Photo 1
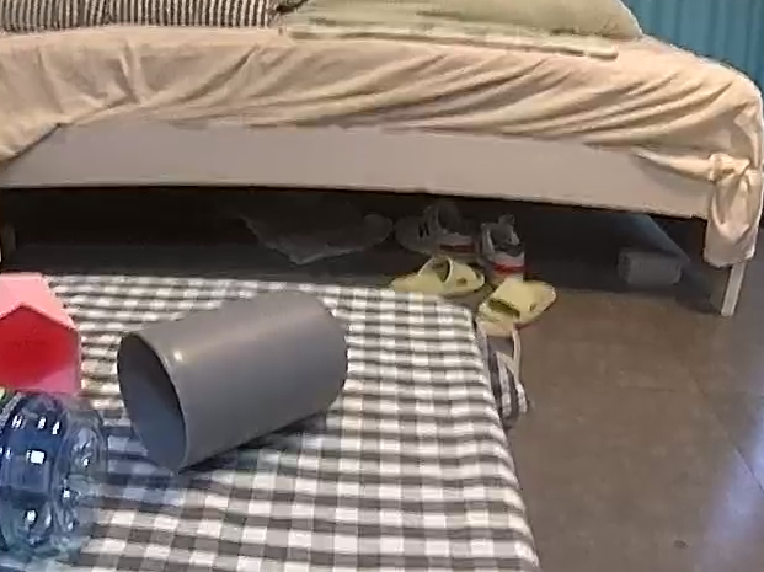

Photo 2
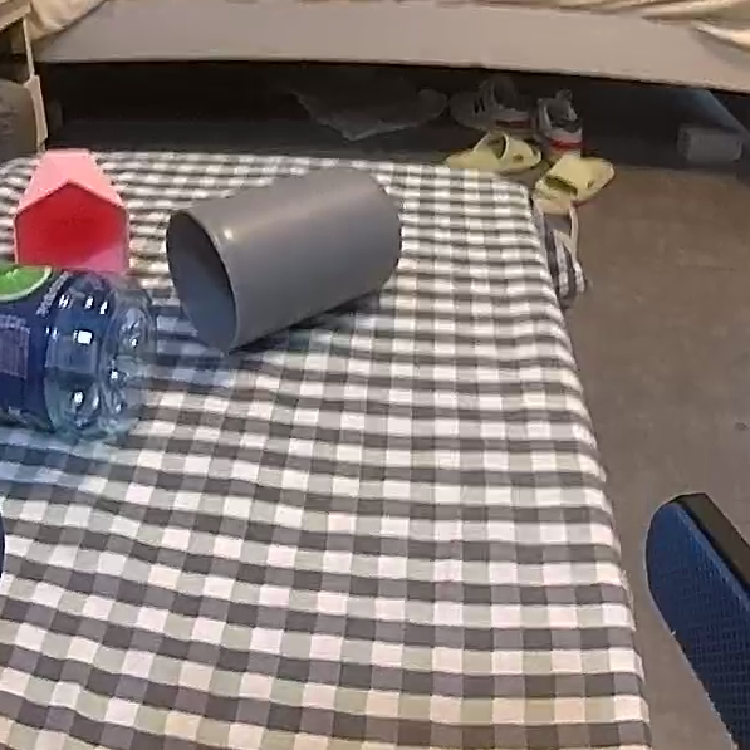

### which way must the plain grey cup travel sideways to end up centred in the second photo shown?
right

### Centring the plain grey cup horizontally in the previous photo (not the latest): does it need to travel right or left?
right

